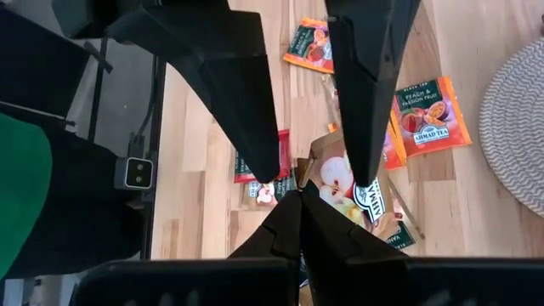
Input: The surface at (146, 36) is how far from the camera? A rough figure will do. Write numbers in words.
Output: nine centimetres
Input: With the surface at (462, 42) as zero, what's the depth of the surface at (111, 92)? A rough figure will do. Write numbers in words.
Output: one hundred sixty-six centimetres
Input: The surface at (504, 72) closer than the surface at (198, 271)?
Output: no
